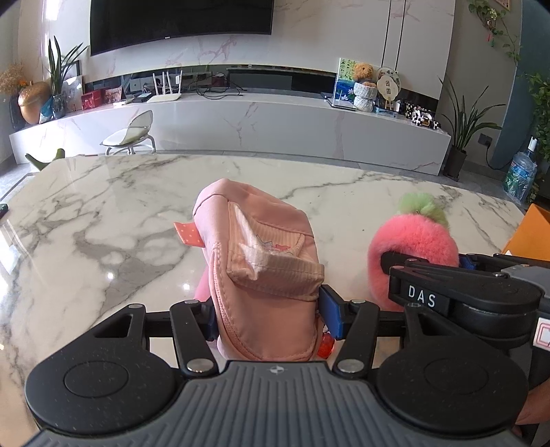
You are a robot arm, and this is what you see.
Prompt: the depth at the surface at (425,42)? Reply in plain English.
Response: Depth: 111 cm.

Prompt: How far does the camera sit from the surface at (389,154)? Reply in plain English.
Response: Approximately 140 cm.

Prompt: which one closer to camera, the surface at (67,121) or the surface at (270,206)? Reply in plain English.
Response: The surface at (270,206), it seems.

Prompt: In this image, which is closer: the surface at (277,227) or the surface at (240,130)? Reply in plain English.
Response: The surface at (277,227), it seems.

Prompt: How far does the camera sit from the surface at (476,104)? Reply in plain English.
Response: I'd estimate 130 cm.

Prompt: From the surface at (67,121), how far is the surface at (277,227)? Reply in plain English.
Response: approx 189 cm

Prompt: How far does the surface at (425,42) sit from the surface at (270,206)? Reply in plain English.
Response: About 180 cm, straight-line.

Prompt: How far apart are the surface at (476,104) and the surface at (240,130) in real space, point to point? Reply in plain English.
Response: It comes to 173 cm.

